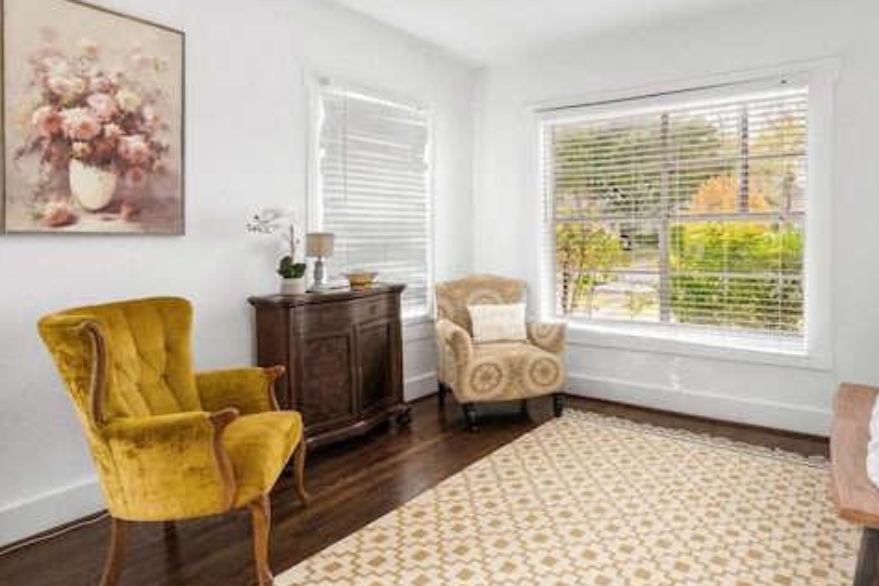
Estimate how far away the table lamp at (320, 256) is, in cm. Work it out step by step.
Edge pixels: (320, 231), (320, 291)
True size ≈ 36.0 cm
Size in the image = 291 - 231 = 60 px
Focal length ≈ 580 px
Distance = focal length · true size / size in the image = 580 · 36.0 / 60 = 348.0 cm
